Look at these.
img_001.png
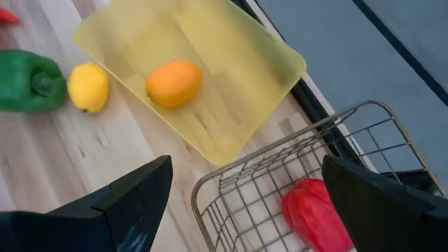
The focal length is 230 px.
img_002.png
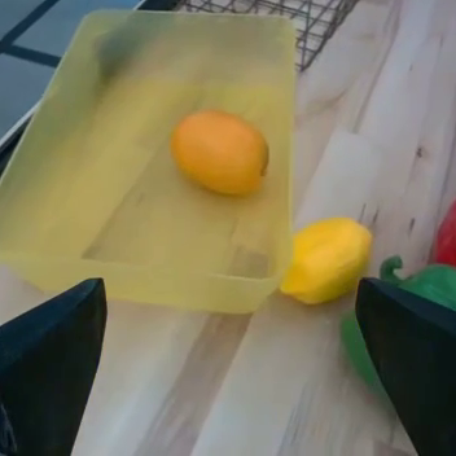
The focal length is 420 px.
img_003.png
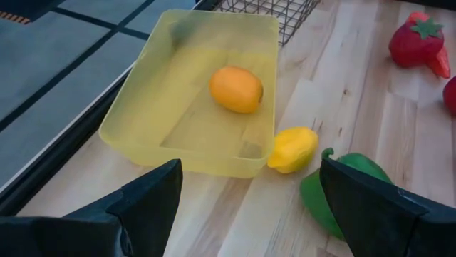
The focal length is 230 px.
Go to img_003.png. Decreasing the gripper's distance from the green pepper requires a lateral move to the right.
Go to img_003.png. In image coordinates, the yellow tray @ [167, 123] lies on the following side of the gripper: left.
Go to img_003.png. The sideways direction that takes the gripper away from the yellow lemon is left.
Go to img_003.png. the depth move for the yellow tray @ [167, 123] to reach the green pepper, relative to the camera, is closer
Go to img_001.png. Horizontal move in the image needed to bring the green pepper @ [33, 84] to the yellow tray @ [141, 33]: right.
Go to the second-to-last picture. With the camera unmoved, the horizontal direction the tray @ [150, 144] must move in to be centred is right.
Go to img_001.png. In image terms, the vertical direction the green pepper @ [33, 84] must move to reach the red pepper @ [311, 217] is down.
